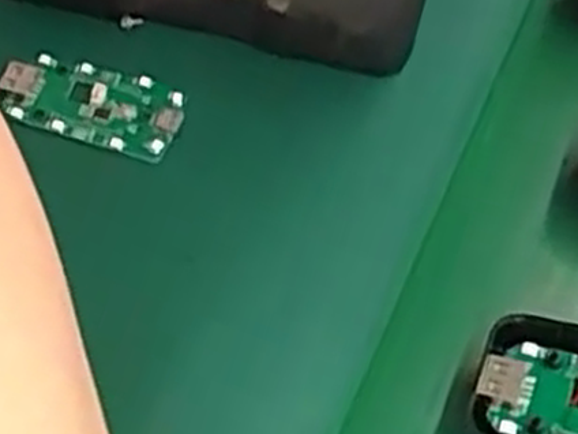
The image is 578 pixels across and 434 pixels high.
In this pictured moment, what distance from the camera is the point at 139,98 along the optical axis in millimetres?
357

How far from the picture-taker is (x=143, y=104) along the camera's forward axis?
35.6 centimetres

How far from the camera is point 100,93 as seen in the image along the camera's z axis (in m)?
0.355

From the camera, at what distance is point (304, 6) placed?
0.348 meters

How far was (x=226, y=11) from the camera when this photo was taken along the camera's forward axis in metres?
0.365

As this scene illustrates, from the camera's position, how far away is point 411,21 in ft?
1.104

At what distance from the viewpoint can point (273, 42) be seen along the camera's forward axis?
37.1cm

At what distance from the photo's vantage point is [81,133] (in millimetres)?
349

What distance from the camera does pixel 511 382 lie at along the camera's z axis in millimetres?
301
